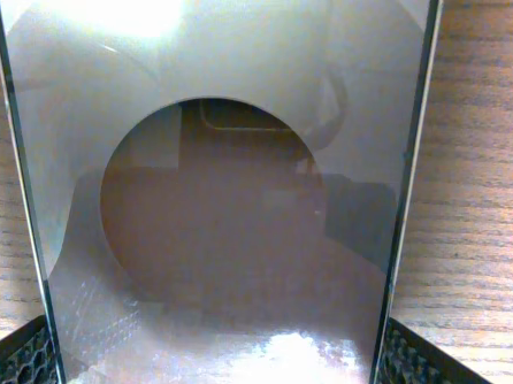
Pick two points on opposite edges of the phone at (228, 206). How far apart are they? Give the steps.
Physical span ≈ 8.0 cm
Endpoints: (25, 206), (406, 206)
Span in pixels = 406 - 25 = 381 px
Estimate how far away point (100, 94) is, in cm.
6.9
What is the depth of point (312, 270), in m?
0.082
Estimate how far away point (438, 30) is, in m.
0.071
